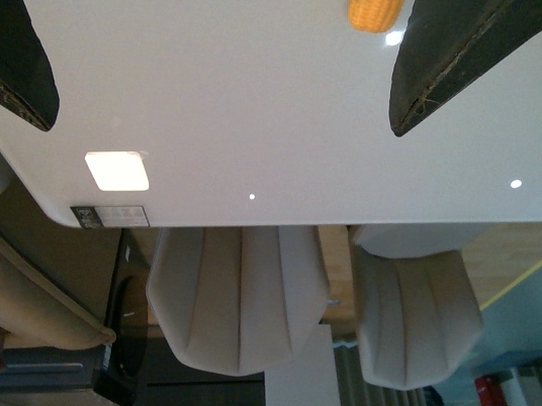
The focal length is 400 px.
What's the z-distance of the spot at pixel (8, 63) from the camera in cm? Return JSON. {"estimate_cm": 8.1}
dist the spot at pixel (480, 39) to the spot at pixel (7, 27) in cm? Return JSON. {"estimate_cm": 9.1}
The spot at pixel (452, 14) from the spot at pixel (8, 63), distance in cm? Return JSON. {"estimate_cm": 8.8}
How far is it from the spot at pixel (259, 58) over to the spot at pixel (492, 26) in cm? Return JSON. {"estimate_cm": 46.2}
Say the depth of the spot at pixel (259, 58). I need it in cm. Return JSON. {"estimate_cm": 50.0}
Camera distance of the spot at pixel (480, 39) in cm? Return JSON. {"estimate_cm": 6.9}
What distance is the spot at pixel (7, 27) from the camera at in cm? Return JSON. {"estimate_cm": 8.1}
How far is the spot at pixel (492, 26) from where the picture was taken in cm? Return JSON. {"estimate_cm": 6.6}
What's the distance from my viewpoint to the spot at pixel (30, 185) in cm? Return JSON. {"estimate_cm": 71.1}
